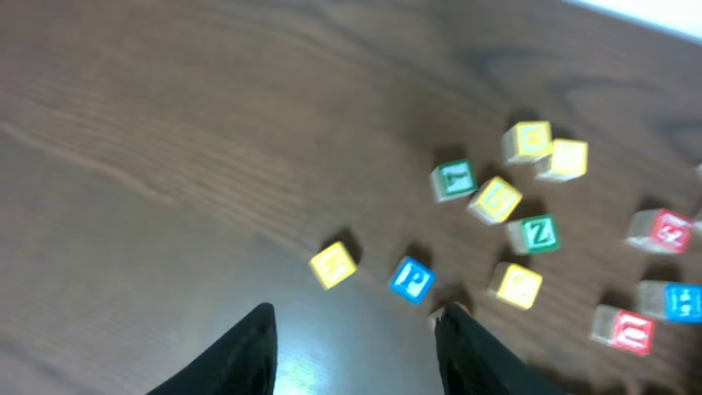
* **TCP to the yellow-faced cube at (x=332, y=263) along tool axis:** 19 centimetres
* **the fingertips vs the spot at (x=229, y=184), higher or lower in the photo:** Lower
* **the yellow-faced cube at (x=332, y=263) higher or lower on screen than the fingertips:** Higher
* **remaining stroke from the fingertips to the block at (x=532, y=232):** 20 centimetres
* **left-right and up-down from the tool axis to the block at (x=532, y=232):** Right: 16 centimetres, down: 9 centimetres
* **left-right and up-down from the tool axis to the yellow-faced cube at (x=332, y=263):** Left: 2 centimetres, down: 12 centimetres
